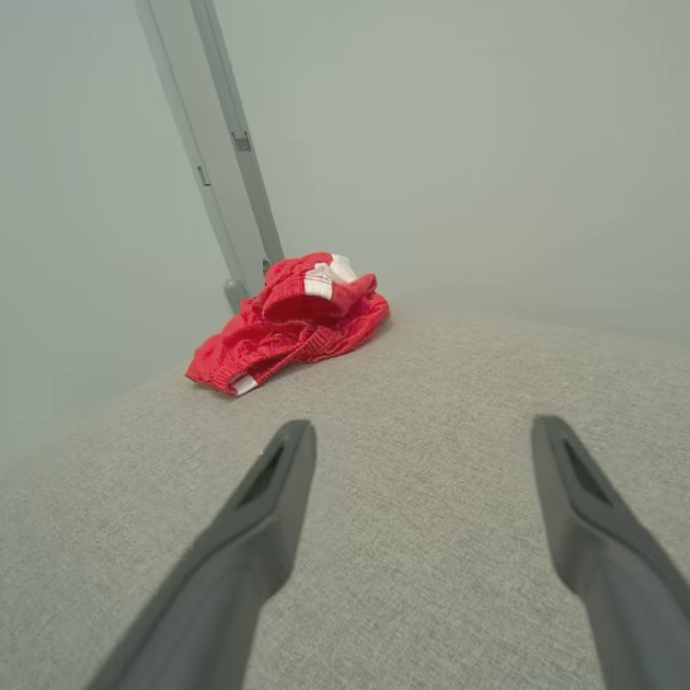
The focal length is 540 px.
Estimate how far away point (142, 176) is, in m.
0.94
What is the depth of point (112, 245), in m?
0.92
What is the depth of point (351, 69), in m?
0.81
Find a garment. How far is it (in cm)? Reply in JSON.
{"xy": [295, 321], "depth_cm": 44.0}
